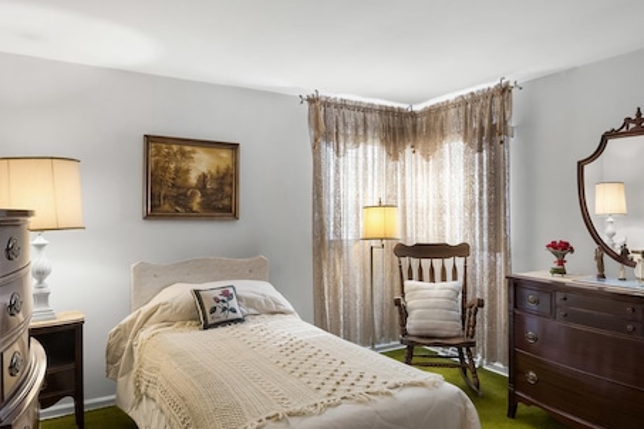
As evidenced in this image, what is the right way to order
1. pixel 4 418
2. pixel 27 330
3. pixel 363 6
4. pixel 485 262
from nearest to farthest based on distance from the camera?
pixel 4 418, pixel 27 330, pixel 363 6, pixel 485 262

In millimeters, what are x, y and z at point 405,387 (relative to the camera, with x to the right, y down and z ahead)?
(353, 726, 1918)

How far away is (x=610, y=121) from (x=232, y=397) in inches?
122

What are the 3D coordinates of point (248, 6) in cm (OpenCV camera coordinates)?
(-40, -113, 250)

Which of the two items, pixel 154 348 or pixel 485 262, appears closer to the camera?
pixel 154 348

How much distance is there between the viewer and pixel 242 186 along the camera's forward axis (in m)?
3.94

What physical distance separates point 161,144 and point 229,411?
2428 millimetres

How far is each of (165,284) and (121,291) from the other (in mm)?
321

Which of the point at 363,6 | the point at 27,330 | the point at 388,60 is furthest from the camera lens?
the point at 388,60

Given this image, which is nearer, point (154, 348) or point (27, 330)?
point (27, 330)

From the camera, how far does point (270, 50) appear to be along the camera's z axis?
3.14m

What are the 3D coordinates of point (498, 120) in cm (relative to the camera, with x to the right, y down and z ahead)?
(149, -80, 387)

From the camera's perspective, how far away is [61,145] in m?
3.28

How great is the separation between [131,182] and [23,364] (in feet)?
7.44

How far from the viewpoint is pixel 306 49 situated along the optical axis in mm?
3122

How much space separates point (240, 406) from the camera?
1753mm

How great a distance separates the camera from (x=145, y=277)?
3.45 meters

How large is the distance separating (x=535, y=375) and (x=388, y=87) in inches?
101

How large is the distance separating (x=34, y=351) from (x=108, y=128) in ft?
7.11

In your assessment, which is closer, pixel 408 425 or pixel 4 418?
pixel 4 418

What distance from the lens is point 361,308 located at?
445cm

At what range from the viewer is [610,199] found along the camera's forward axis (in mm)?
3149

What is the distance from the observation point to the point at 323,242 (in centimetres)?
420
